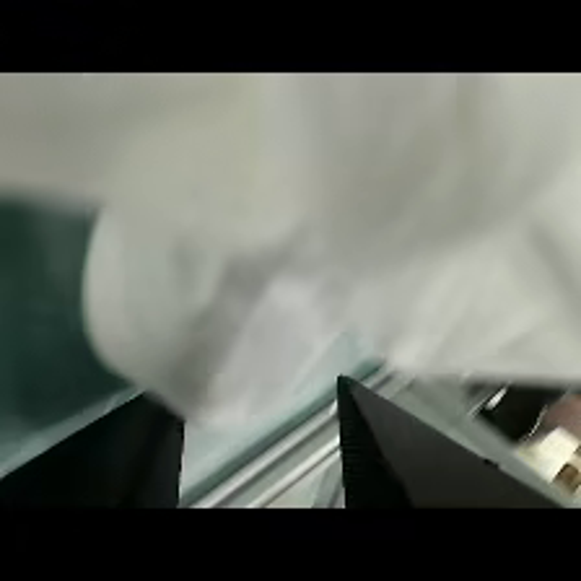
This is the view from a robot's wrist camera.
I'd like the distance from the camera to the point at x=42, y=247. Roughly is fine.
104 millimetres.
what depth is the point at x=47, y=112 at
Roughly is fine.
92 millimetres.
What distance separates the point at x=29, y=312 from the camera? Roughly is fine.
110 millimetres.
What's the distance to the point at x=37, y=102 from the camera position? Roughly is fine.
90 millimetres.
Give the depth of the point at x=19, y=250 relative to the camera. Roughly is fine.
102 millimetres.
how far is the point at x=37, y=102 from the point at x=42, y=247 in real life
Roughly is fine.
25 millimetres.
